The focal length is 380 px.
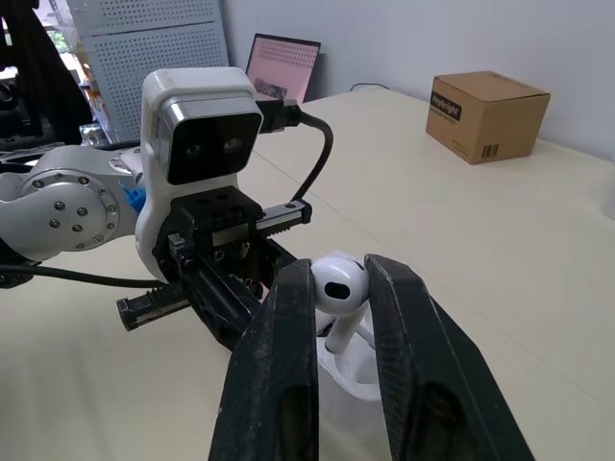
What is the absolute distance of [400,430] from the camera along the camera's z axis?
6.7 cm

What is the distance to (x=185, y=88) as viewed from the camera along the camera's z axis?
147 mm

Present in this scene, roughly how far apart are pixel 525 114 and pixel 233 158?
548 millimetres

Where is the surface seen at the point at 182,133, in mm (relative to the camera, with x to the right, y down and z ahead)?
(-50, -39, 149)

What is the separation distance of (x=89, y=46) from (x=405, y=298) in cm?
145.7

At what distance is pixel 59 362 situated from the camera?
1.105 feet

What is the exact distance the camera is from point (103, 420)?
0.293 meters

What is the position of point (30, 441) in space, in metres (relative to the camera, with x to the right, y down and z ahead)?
(-0.208, 0.156, 0.281)

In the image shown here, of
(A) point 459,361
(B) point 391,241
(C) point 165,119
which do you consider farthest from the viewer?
(B) point 391,241

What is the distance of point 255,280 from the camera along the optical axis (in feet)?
0.667

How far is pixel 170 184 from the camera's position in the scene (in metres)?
0.176

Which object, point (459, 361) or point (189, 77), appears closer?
point (459, 361)

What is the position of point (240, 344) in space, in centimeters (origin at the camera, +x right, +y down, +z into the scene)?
(-1.2, 2.0, 6.9)

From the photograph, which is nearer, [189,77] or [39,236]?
[189,77]

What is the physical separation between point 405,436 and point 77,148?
0.841 feet

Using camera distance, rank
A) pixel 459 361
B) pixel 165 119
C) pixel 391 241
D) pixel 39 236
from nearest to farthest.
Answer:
pixel 459 361, pixel 165 119, pixel 39 236, pixel 391 241

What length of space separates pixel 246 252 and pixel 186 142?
0.213ft

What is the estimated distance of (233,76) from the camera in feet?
0.533

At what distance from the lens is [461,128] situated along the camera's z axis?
0.594m

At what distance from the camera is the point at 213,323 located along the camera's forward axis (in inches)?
6.05

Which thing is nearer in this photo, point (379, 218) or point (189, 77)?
point (189, 77)

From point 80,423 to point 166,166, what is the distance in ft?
0.821

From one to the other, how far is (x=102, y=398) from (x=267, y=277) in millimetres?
217
